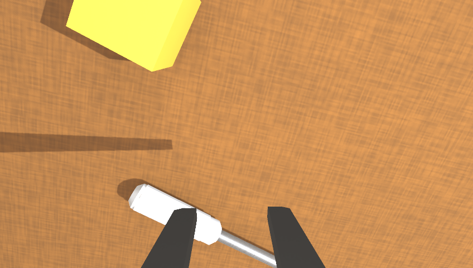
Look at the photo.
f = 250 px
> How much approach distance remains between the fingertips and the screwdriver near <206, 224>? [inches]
Roughly 1.8 in.
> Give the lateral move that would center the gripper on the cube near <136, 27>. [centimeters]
3.6 cm to the left.
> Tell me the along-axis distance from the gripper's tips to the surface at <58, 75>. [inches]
That'd be 2.5 in.
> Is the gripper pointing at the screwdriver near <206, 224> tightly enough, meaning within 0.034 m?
No
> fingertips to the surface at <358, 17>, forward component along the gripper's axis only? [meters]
I'd say 0.063 m.
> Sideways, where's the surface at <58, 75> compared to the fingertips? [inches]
3.6 in to the left or so.
